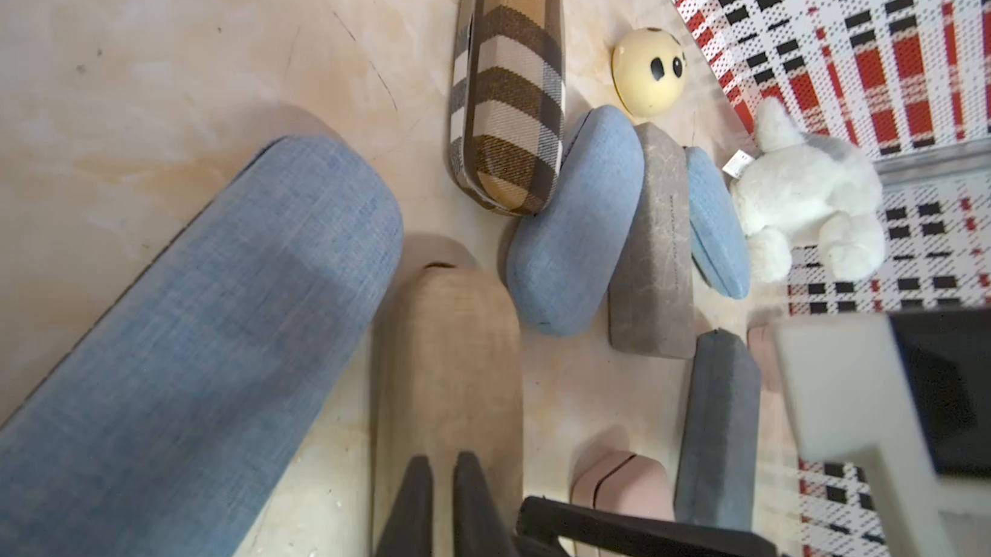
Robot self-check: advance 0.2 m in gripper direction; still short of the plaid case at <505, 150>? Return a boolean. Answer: false
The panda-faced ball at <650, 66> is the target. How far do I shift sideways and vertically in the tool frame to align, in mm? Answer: Move 167 mm right and 60 mm up.
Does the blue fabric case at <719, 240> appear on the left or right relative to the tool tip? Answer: From what I can see, right.
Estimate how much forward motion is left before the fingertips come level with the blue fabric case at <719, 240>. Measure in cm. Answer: About 27.1 cm, forward only.
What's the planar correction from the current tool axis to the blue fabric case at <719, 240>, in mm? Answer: Move 254 mm right and 76 mm down.
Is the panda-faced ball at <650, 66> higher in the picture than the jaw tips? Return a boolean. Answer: True.
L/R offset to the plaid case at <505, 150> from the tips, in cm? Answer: Estimate: 3.0 cm right.
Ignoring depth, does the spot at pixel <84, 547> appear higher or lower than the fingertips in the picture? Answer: In the picture, the spot at pixel <84, 547> appears lower than the fingertips.
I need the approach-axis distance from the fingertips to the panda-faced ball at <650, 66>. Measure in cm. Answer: Something like 28.7 cm.
